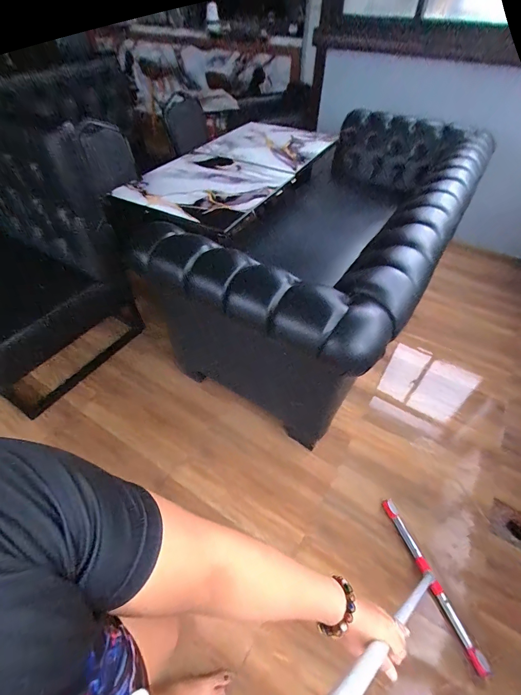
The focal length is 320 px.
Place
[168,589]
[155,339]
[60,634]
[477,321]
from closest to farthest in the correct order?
[60,634], [168,589], [155,339], [477,321]

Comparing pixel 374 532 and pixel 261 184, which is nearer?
pixel 374 532

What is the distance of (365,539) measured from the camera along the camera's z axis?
4.081 ft

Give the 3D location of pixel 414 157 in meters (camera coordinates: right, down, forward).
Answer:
(0.979, -1.204, 2.044)

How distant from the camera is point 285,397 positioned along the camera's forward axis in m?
1.502

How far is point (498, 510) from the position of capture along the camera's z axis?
1.389 m

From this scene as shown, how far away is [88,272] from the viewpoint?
54.89 inches

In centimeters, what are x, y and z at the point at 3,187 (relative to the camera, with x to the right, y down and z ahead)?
(-94.2, -58.4, 118.1)

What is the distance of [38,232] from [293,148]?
1.610 m

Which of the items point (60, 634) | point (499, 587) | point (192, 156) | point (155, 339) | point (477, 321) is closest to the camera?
point (60, 634)

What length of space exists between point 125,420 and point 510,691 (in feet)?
5.694

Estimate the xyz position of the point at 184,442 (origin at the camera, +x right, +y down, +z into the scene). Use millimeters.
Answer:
(-366, 460, 1556)

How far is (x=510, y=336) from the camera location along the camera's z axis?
6.727ft

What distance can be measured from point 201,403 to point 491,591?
1355 mm

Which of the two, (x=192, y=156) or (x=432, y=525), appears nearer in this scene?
(x=432, y=525)

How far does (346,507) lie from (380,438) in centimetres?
35.6

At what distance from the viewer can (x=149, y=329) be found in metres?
1.661

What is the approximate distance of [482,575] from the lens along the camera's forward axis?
1201 millimetres

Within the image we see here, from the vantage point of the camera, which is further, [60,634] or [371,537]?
[371,537]

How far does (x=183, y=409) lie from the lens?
1.642 meters

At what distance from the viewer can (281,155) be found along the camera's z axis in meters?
2.140

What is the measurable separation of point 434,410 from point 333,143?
6.433 feet

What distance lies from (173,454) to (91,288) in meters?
0.838
